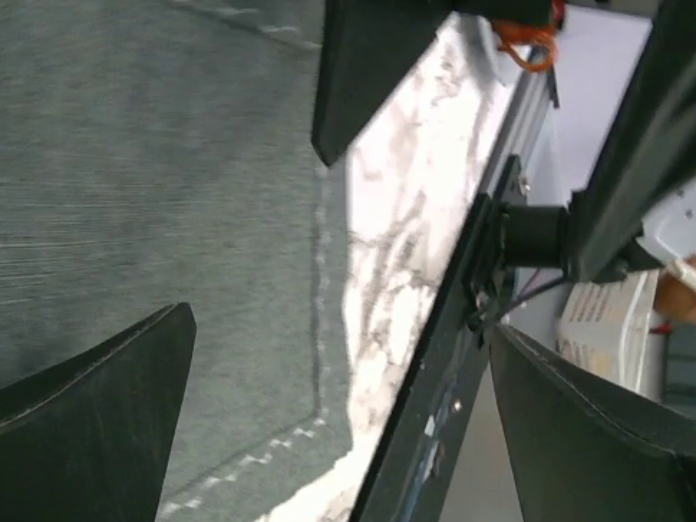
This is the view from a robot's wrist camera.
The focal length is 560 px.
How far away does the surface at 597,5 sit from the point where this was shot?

6.8 in

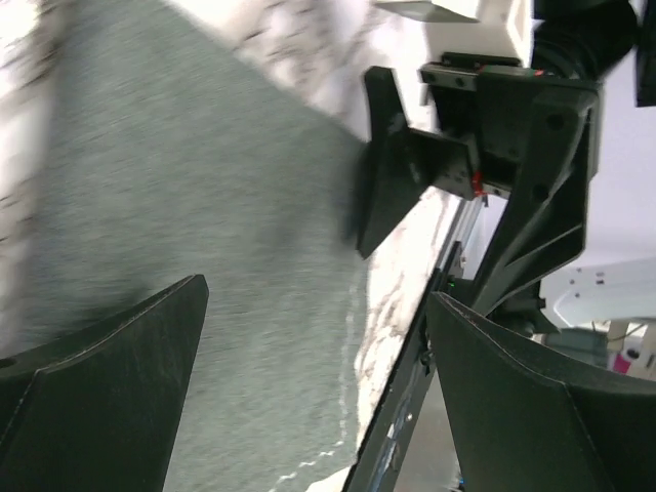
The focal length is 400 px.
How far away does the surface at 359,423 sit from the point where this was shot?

14.5 in

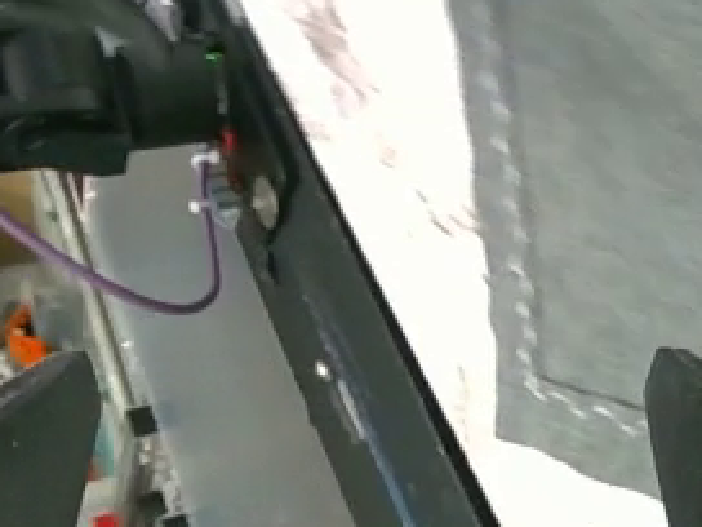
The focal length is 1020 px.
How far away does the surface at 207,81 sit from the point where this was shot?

23.3 in

